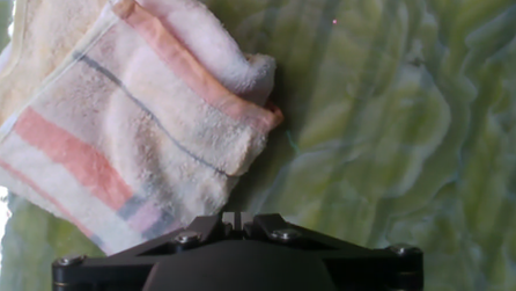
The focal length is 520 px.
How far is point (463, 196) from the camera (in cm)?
37.6
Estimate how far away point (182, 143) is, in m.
0.346
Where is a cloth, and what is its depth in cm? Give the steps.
Position in the image: (124, 142)
Edges: (14, 36), (237, 177)
Span in the image = √((237 − 14)² + (177 − 36)²) = 264 px
True span ≈ 17.7 cm
Depth = focal length × true span ÷ span in the image = 520 × 17.7 ÷ 264 = 34.9 cm
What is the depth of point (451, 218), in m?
0.379
